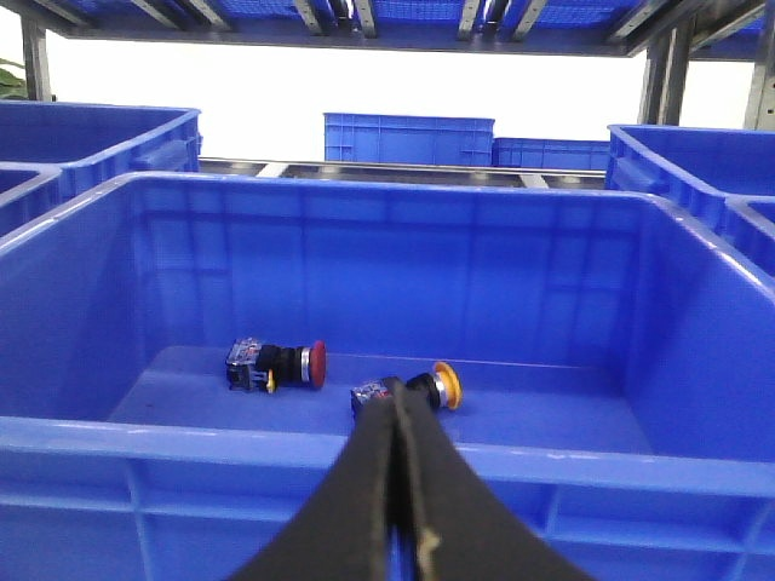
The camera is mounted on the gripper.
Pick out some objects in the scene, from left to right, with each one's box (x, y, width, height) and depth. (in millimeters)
1. blue plastic bin: [0, 173, 775, 408]; 513 mm
2. blue plastic bin: [0, 102, 199, 98]; 806 mm
3. blue plastic bin: [0, 163, 62, 74]; 432 mm
4. black cylindrical part: [270, 346, 35, 39]; 482 mm
5. blue plastic bin: [325, 113, 169, 53]; 1505 mm
6. blue plastic bin: [493, 138, 117, 33]; 1803 mm
7. blue plastic bin: [607, 126, 168, 106]; 788 mm
8. blue plastic bin: [724, 196, 51, 80]; 424 mm

